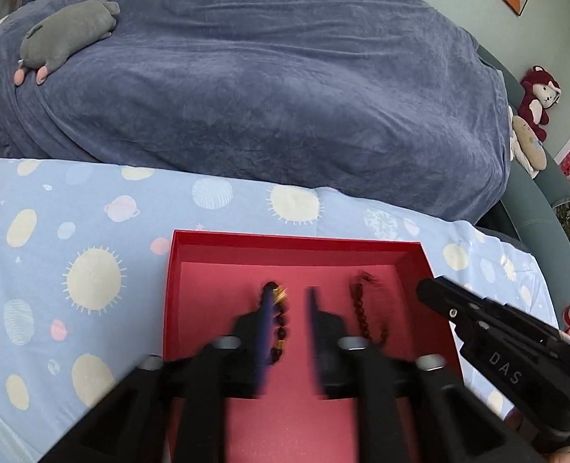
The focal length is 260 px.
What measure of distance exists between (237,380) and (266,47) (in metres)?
0.93

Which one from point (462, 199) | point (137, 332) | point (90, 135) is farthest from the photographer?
point (462, 199)

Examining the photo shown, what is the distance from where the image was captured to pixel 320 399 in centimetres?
17.8

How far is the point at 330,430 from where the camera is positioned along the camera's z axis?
0.533 feet

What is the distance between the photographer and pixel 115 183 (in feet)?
0.80

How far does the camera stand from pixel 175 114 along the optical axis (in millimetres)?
558

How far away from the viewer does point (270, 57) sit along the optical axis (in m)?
0.66

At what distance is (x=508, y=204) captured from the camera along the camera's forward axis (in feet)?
2.71

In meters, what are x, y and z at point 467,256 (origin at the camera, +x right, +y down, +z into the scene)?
(0.277, 0.039, 0.317)

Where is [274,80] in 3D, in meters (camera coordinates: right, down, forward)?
(-0.029, -0.396, 0.589)

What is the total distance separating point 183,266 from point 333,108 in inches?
23.23

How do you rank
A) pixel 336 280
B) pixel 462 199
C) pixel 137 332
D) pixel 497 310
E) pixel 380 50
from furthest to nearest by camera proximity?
1. pixel 462 199
2. pixel 380 50
3. pixel 336 280
4. pixel 137 332
5. pixel 497 310

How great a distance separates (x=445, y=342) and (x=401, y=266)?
0.10 meters

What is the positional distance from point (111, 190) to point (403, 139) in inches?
29.65

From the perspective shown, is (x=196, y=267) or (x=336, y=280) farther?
(x=336, y=280)

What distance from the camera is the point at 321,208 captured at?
304 millimetres

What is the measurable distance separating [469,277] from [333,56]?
0.84 meters

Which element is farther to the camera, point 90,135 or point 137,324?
point 90,135

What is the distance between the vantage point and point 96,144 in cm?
55.2

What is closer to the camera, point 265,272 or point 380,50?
point 265,272

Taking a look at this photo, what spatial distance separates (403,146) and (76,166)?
800 millimetres

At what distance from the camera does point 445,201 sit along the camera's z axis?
0.88 meters

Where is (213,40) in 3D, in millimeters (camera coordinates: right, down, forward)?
(-255, -672, 690)
